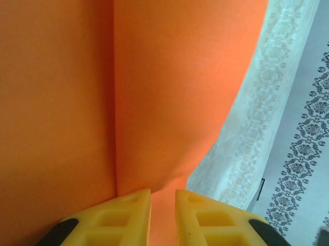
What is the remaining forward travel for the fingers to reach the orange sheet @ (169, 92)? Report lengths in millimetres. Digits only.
11
